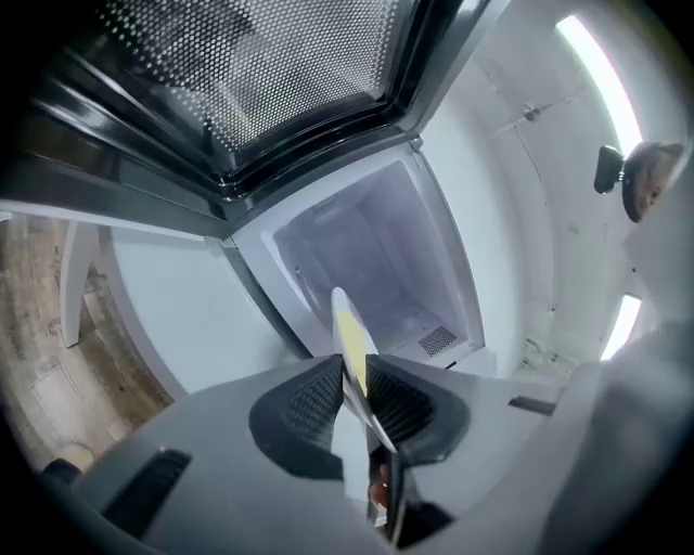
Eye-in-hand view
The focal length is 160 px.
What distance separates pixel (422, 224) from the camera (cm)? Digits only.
19.5
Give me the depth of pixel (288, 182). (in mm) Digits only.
122
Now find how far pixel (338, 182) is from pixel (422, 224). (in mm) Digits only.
116
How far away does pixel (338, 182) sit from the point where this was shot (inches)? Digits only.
6.4
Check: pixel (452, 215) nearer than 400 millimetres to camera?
Yes
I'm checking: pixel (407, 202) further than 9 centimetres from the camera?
Yes
